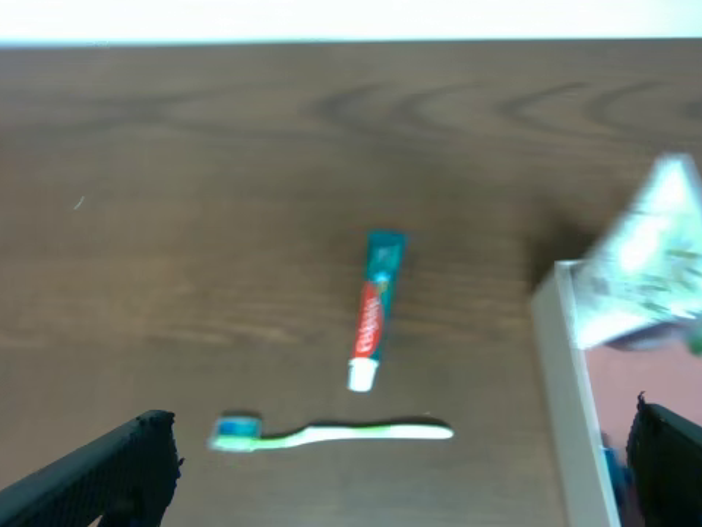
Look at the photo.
How much further along its pointing direction must the tool tip go to reach the level of the toothbrush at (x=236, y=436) (cm)? Roughly is fine. Spell it out.
Answer: Twenty-one centimetres.
If the end effector should aim straight at the toothbrush, what in-plane move is needed (cm)? Roughly is fine. Spell it out.
Answer: Thirteen centimetres left, twenty-two centimetres down.
fingertips to the toothpaste tube at (x=385, y=240), forward component along the gripper's axis only (cm)? Roughly is fine. Spell it out.
Answer: Thirty-four centimetres.
